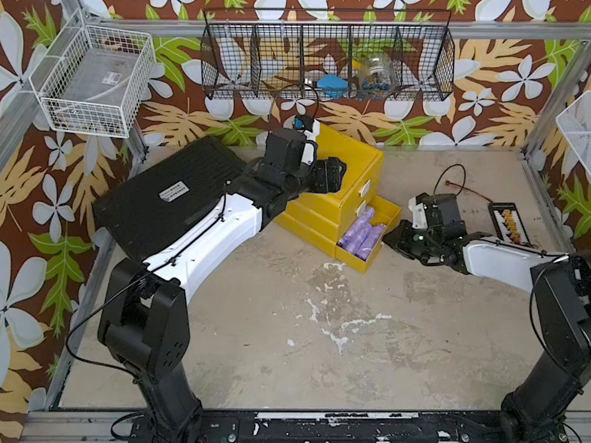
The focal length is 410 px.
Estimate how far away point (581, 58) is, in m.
1.01
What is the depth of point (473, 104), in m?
1.15
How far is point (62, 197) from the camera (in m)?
0.90
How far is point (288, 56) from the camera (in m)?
1.00
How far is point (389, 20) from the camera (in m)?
0.96
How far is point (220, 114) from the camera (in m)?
1.18
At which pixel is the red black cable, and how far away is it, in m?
(448, 183), 1.149 m
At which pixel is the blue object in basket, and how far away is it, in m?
(334, 86), 0.957 m
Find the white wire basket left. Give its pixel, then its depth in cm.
(93, 80), 87.1 cm
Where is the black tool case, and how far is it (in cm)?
(151, 203), 100.7 cm
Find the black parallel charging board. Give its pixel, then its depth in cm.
(512, 229), 103.9 cm
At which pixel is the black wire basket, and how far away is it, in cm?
(304, 54), 99.1 cm
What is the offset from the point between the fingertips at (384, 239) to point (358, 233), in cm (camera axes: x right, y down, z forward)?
-6.3, -1.2, 0.9
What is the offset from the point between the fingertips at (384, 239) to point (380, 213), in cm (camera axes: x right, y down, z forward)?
-0.1, -5.9, 6.2
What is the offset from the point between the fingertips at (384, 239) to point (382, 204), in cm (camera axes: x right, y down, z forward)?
0.5, -8.1, 6.0
